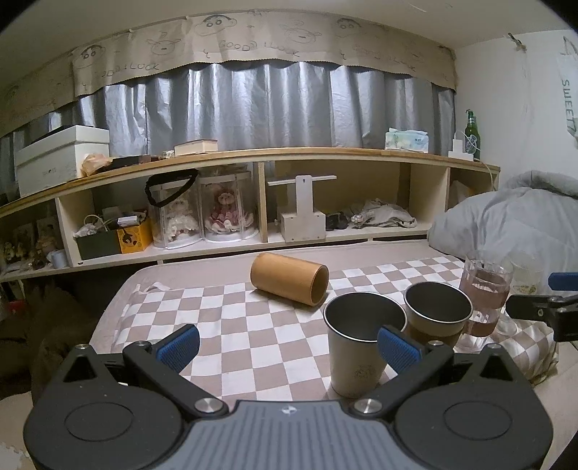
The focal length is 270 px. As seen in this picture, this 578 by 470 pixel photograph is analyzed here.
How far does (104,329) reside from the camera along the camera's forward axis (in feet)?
1.564

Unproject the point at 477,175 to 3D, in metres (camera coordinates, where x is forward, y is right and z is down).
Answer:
(0.983, 0.883, -0.413)

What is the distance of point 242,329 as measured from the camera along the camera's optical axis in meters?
0.397

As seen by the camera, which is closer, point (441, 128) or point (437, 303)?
point (437, 303)

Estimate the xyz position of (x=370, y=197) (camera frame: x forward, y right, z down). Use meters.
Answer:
(1.089, 0.350, -0.279)

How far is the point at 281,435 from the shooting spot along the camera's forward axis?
0.165 feet

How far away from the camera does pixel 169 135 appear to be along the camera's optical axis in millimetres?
934

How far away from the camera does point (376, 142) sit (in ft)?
3.514

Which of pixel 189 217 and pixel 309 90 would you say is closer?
pixel 189 217

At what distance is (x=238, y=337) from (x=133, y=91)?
1083 millimetres

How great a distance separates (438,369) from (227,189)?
819 millimetres

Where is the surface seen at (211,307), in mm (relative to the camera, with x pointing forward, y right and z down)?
(448, -131, 76)

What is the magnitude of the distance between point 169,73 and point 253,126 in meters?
0.429

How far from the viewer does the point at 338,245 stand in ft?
2.849

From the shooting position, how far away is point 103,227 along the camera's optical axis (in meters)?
0.774

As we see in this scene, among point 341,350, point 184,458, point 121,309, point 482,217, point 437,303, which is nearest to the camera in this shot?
point 184,458

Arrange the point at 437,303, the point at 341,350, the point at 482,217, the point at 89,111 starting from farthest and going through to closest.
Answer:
the point at 89,111 → the point at 482,217 → the point at 437,303 → the point at 341,350

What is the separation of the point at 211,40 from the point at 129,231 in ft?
2.605

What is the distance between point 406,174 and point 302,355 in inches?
40.98

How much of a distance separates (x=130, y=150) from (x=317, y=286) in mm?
941

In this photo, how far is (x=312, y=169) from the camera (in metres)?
1.002

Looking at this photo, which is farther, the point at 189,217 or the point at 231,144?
the point at 231,144

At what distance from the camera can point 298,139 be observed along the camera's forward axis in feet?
3.313
